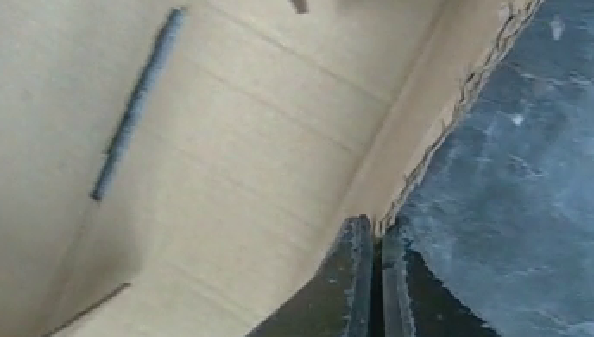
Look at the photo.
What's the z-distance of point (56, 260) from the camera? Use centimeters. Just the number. 22.6
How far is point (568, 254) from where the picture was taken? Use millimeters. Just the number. 184
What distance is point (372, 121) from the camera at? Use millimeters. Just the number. 193
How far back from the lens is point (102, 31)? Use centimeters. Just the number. 21.0
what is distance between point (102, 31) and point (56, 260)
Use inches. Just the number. 2.7
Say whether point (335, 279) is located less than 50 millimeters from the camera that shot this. no
